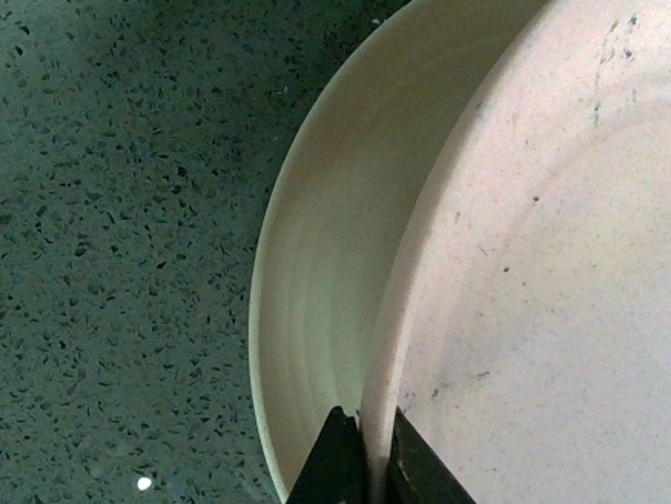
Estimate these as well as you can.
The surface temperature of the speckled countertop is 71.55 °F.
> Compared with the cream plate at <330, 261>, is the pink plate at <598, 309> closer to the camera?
Yep.
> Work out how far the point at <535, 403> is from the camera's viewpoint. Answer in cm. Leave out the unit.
13.0
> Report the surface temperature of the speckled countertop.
71.55 °F
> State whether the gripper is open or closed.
Closed on a plate's rim
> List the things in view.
Pinkish plate, cream plate, speckled countertop, black gripper fingers
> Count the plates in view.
Two
